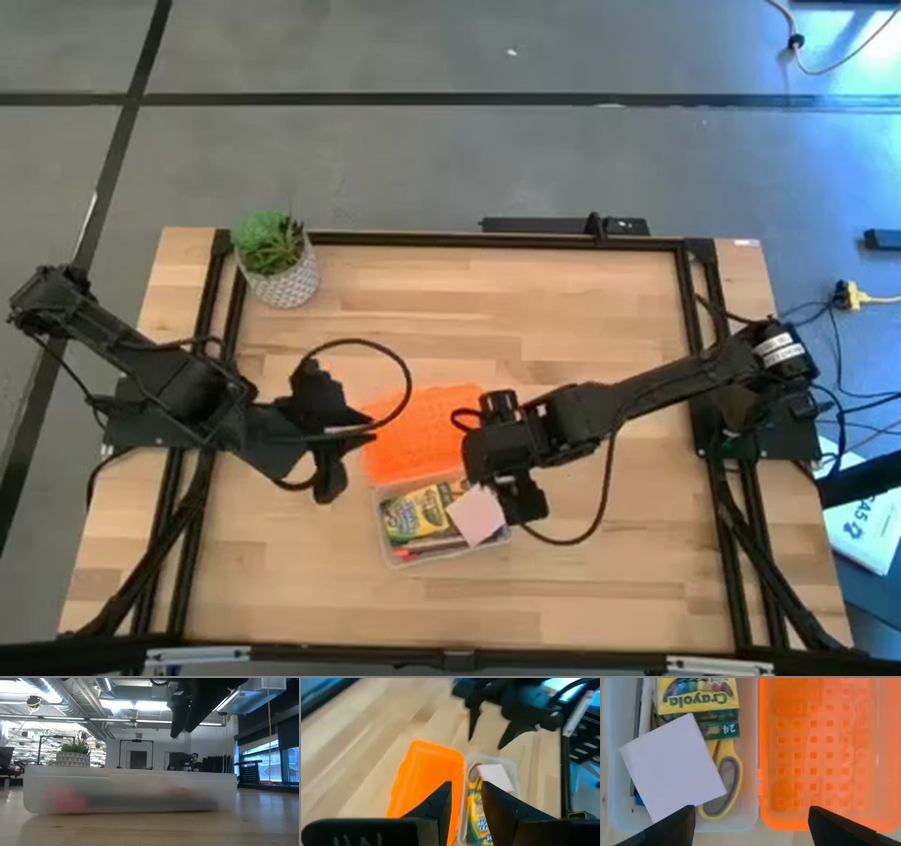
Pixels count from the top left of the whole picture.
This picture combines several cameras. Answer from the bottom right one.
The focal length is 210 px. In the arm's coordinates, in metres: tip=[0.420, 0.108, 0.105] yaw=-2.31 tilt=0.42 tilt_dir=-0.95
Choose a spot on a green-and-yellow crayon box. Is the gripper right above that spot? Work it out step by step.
Green-and-yellow crayon box: pixel (699, 696)
Where the gripper would land: (732, 803)
Gap right in the image ≈ -0.032 m
Gap up in the image ≈ 0.094 m
Image right, in the arm's axes = (cos(yaw), sin(yaw)) = (cos(-2.31), sin(-2.31)) = (-0.674, -0.739)
Image up, in the arm's axes = (-sin(yaw), cos(yaw)) = (0.739, -0.674)
Move = gap right × image right + gap up × image up = -0.032 × (-0.674, -0.739) + 0.094 × (0.739, -0.674) = (0.091, -0.040) m
Target = tip + move = (0.420, 0.108) + (0.091, -0.040) = (0.511, 0.068) m
Length of the move = √(0.091² + (-0.040)²) = 0.099 m
Lined up (within 0.02 m)? 0.099 ≥ 0.02, so no
